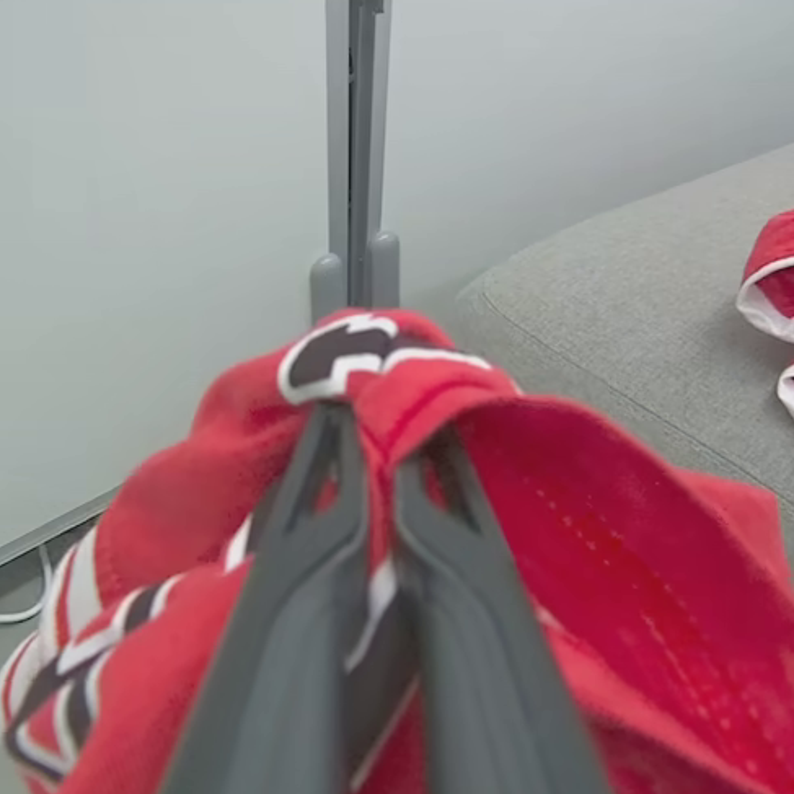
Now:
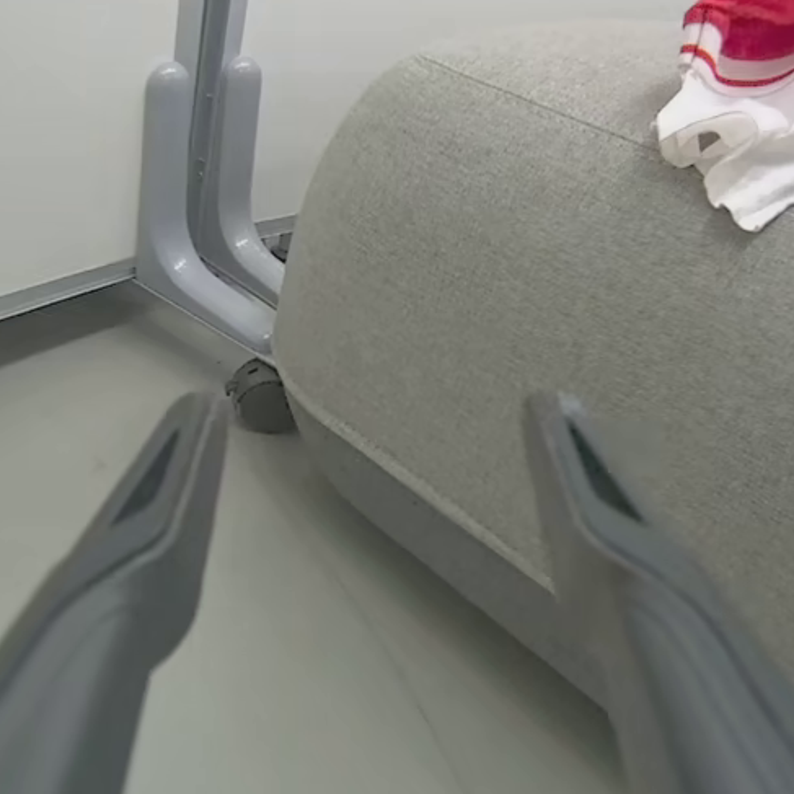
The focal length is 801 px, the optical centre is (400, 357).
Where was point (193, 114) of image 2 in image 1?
[348, 286]
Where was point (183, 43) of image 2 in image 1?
[335, 234]
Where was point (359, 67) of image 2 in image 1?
[489, 208]
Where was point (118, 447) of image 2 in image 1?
hidden
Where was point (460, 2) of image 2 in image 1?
[579, 132]
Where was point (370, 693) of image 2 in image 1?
hidden
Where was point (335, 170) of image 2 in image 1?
hidden
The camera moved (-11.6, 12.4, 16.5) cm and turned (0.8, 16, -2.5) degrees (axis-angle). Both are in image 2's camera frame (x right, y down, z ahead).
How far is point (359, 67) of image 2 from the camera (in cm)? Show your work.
In image 1: (489, 208)
Lens distortion: small
With the camera's turn undone = (489, 208) rotated by (-0.8, -16, 2.5) degrees = (270, 218)
Parallax in y = 218 - 67 = 151 px
Pixels from centre = 218 - 357 = -139 px
Depth = (focal length * move down - pixels from centre * move ahead) / parallax = (801 * 12.4 - (-139) * 16.5) / 151 = (9932.4 - (-2293.5)) / 151 = 12225.9 / 151 = 81.0 cm
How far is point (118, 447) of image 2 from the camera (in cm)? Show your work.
In image 1: hidden, so can't triangulate
Depth by eye: about 60.1 cm
